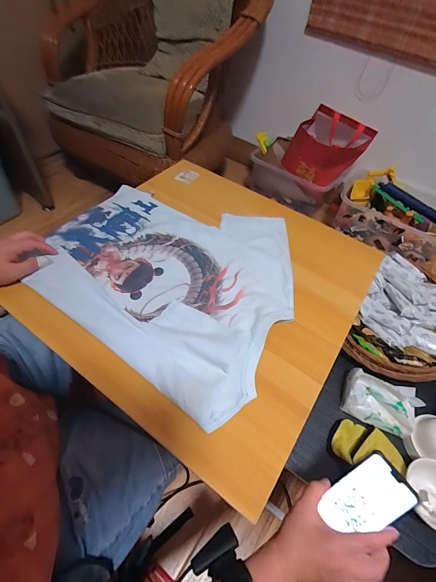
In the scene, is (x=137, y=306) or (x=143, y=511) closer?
(x=143, y=511)

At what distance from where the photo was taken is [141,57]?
1.28m

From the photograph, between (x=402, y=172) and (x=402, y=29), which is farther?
(x=402, y=172)

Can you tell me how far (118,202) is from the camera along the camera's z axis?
0.68 meters

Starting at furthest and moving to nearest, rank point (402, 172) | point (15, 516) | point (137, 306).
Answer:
point (402, 172) > point (137, 306) > point (15, 516)

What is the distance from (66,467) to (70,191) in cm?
142.0

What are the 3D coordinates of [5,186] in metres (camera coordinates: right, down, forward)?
(-0.910, -0.447, 1.230)

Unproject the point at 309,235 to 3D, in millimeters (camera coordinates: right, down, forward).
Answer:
(226, -137, 708)

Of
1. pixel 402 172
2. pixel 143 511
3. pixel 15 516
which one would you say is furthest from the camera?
pixel 402 172

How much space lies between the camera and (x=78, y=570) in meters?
0.35

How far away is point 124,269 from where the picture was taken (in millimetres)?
566

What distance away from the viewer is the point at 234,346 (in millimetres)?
478

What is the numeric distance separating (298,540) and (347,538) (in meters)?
0.06

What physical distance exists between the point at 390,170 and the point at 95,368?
4.546 ft

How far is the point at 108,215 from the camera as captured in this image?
65.2 centimetres

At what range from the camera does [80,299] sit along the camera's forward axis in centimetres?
51.3

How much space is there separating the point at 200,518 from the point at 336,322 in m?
0.62

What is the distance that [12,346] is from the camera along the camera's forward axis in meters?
0.50

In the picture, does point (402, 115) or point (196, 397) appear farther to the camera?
point (402, 115)

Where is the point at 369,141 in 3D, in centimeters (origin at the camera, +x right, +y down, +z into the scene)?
(62.3, -61.4, 117.8)

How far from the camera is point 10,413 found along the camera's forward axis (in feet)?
1.14

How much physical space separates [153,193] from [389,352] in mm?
682

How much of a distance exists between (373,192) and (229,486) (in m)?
1.35
